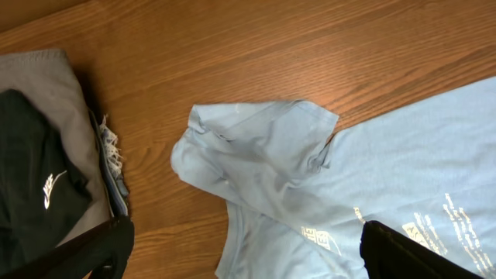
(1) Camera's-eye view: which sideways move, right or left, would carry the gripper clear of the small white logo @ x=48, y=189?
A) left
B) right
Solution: B)
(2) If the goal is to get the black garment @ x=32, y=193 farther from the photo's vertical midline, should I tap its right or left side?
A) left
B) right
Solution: B)
